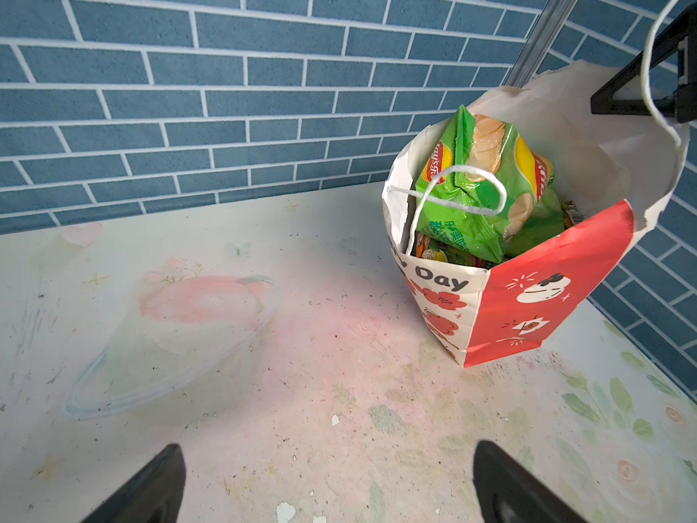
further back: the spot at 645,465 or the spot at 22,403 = the spot at 645,465
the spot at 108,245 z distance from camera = 416 millimeters
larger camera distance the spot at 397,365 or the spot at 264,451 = the spot at 397,365
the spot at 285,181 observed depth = 585 millimeters
